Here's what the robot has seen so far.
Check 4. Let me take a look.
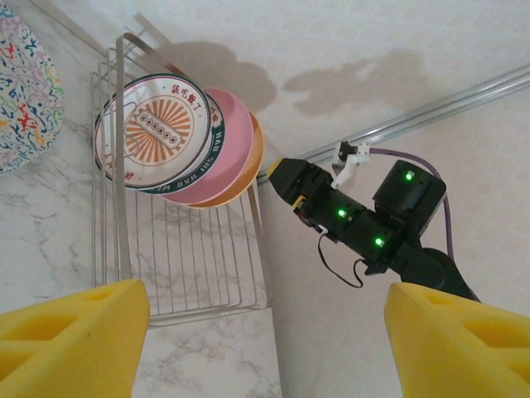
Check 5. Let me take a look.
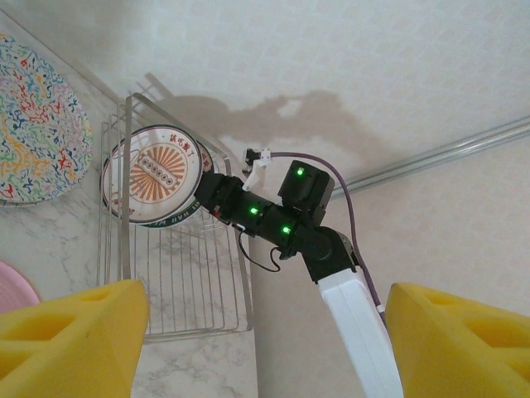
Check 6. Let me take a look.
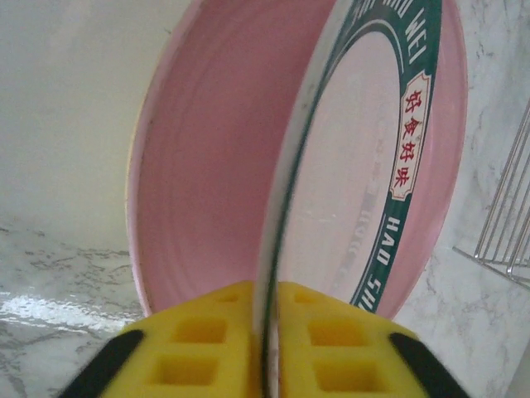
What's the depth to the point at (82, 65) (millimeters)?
In camera coordinates, the point at (82, 65) has a depth of 103 mm.
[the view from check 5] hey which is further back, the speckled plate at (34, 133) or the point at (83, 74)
Out of the speckled plate at (34, 133) and the point at (83, 74), the one further from the camera is the point at (83, 74).
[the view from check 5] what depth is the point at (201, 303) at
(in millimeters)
Relative to the camera, the point at (201, 303) sits at a depth of 701 mm.
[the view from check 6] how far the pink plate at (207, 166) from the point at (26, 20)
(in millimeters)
The direct distance between the pink plate at (207, 166) and the point at (26, 20) works out to 70 mm.
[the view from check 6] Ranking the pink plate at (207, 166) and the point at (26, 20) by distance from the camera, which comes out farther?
Between the pink plate at (207, 166) and the point at (26, 20), the more distant from the lens is the pink plate at (207, 166).
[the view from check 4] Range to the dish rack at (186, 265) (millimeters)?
The distance from the camera to the dish rack at (186, 265) is 579 mm.
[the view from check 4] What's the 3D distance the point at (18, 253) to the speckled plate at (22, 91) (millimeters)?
Straight-line distance, the point at (18, 253) to the speckled plate at (22, 91): 197 mm.
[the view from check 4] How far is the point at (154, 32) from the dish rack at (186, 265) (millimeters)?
From the point at (154, 32) to the dish rack at (186, 265) it is 398 mm.
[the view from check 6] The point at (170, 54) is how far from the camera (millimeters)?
In camera coordinates, the point at (170, 54) has a depth of 115 mm.
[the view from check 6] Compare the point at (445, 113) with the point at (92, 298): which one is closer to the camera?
Between the point at (92, 298) and the point at (445, 113), the nearer to the camera turns out to be the point at (92, 298).
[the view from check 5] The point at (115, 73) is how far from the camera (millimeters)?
The camera is separated from the point at (115, 73) by 602 mm.
